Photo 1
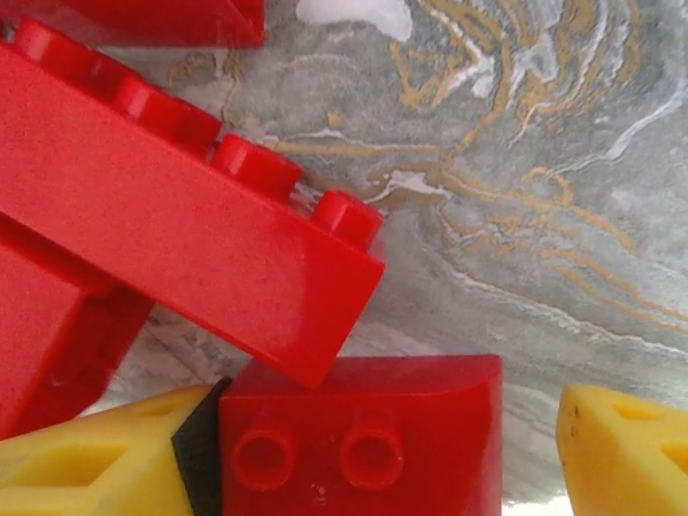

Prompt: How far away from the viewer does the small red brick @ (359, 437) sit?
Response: 72 mm

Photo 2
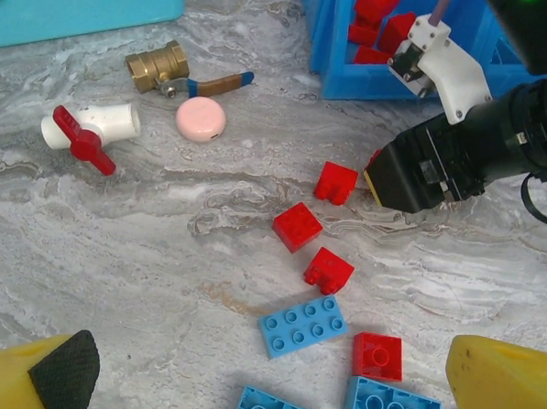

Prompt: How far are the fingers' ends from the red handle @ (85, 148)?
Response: 274 mm

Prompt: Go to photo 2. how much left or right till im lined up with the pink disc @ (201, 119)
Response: left by 66 mm

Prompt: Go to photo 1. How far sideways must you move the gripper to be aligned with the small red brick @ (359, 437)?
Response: left by 5 mm

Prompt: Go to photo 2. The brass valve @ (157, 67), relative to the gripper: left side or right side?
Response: left

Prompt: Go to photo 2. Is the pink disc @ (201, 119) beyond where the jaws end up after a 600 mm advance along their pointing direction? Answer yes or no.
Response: no

